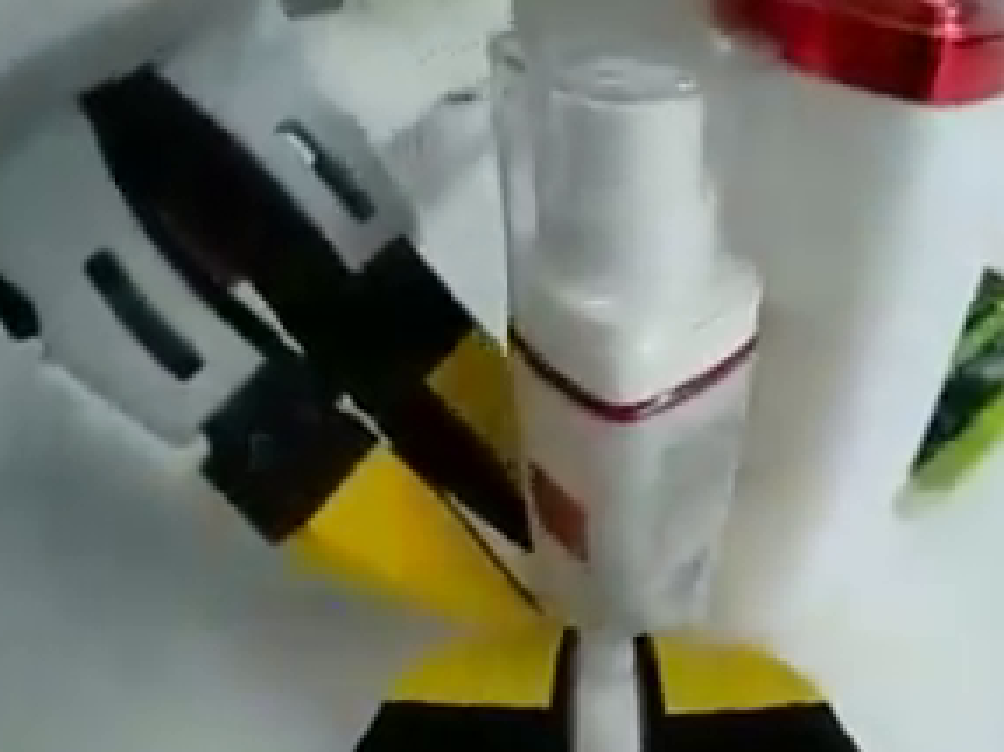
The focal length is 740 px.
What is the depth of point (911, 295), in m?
0.09
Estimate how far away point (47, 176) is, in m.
0.10
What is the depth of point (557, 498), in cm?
10.6
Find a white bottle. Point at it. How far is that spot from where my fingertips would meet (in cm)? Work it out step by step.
Where the fingertips would meet: at (668, 606), depth ~ 12.8 cm
White bottle: at (631, 302), depth ~ 8.6 cm
Ahead = object depth - fingertip depth = 8.6 - 12.8 = -4.2 cm
Right of the fingertips ~ -0.8 cm
Down from the fingertips ~ -5.6 cm
Straight-line distance = sqrt(ahead**2 + right**2 + down**2) = sqrt((-4.2)**2 + (-0.8)**2 + (-5.6)**2) = 7.0 cm
